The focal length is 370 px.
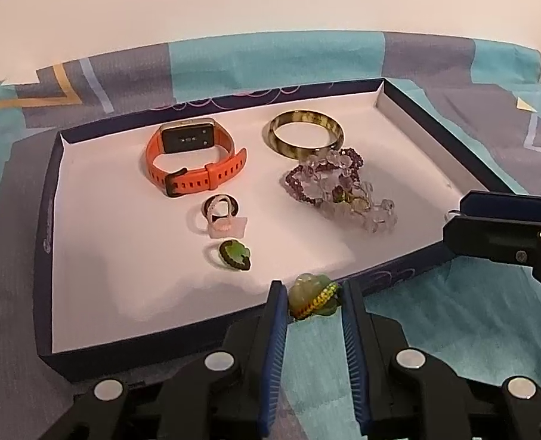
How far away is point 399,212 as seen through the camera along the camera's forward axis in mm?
242

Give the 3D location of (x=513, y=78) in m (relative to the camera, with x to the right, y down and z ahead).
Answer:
(0.405, -0.236, 0.484)

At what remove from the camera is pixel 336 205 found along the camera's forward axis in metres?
0.236

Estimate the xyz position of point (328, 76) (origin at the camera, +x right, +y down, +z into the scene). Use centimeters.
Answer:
(6.6, -16.6, 39.8)

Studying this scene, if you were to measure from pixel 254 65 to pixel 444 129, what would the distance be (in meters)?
0.207

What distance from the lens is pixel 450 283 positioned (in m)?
0.203

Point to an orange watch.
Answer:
(192,159)

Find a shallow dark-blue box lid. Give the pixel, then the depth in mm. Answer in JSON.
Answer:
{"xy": [49, 194], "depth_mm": 209}

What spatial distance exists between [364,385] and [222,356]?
0.112 feet

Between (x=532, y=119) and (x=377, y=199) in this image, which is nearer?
(x=377, y=199)

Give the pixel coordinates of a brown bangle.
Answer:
[306, 135]

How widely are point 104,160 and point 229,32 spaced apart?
0.636 feet

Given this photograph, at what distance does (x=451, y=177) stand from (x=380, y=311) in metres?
0.144

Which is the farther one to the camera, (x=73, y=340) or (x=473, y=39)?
(x=473, y=39)

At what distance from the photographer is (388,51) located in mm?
402

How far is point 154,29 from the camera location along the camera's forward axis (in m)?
0.324

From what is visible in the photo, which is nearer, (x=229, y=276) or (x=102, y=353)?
(x=102, y=353)

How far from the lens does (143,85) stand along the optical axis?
0.340 meters

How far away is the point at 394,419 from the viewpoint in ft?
0.216

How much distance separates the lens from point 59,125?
1.084 feet
